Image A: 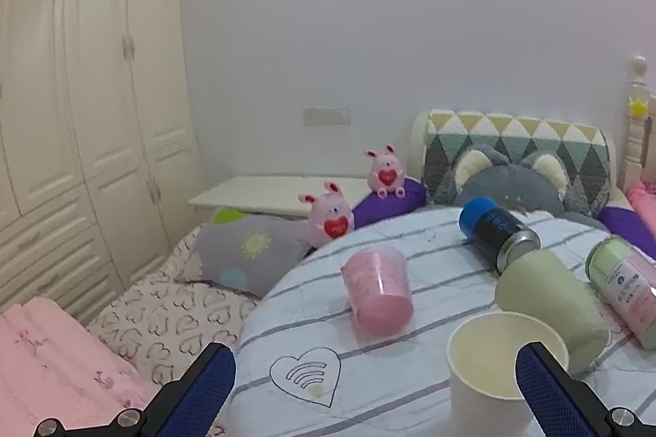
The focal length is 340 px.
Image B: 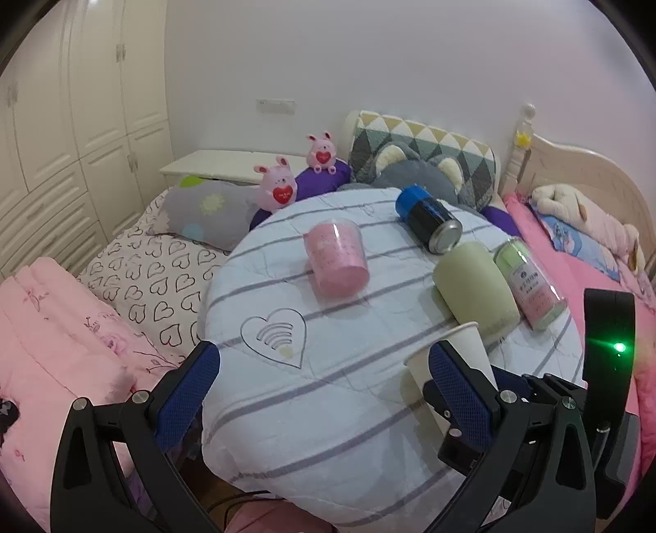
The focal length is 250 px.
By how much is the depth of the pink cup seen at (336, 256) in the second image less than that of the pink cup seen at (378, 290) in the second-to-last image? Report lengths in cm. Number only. 4.9
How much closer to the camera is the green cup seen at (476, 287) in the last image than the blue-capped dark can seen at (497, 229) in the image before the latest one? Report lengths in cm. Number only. 15.9
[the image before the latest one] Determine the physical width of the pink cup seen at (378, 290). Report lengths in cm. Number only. 5.8
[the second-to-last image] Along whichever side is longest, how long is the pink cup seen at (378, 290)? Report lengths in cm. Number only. 8.8
